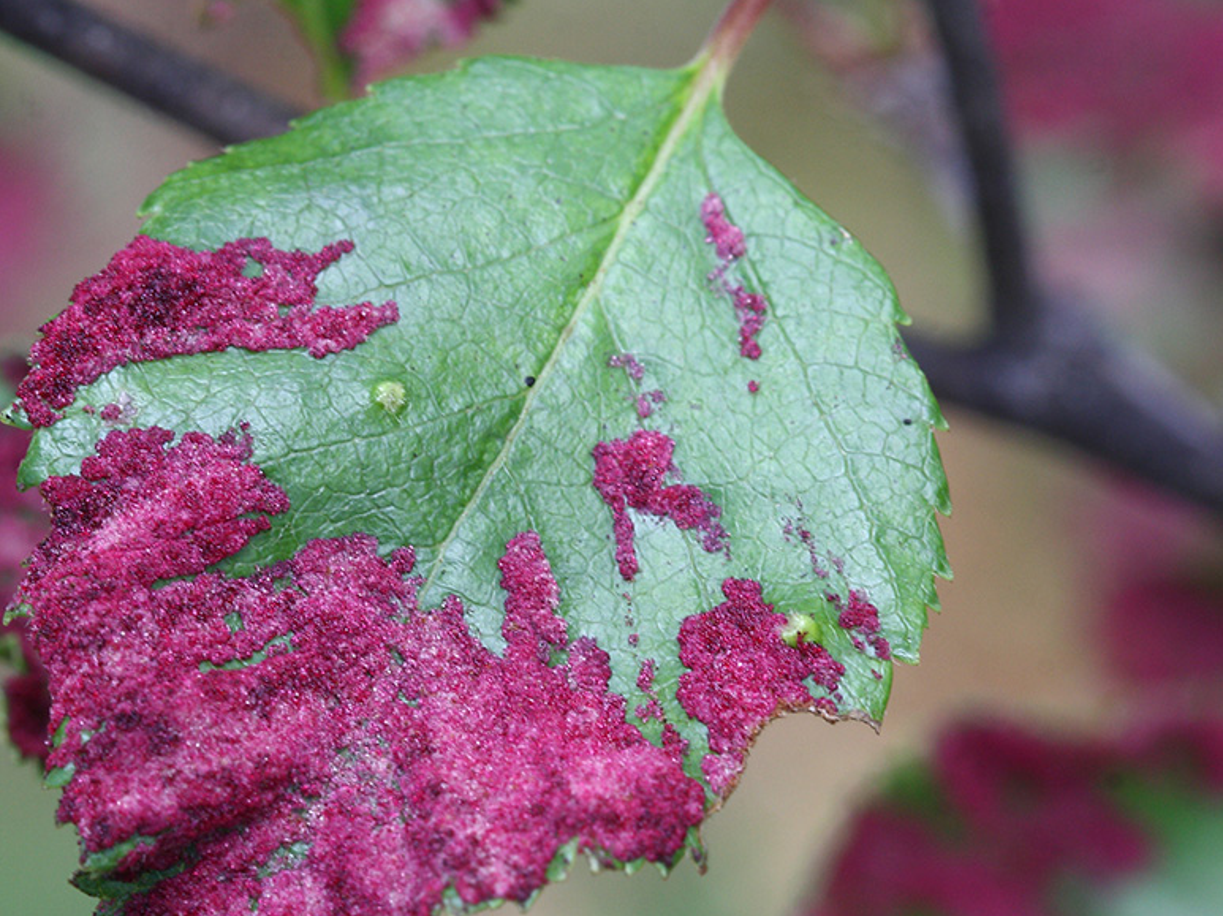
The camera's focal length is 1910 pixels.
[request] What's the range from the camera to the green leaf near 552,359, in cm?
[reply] 7 centimetres
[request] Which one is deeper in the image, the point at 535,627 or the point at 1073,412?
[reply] the point at 1073,412
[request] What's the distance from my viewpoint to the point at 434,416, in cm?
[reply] 7 centimetres
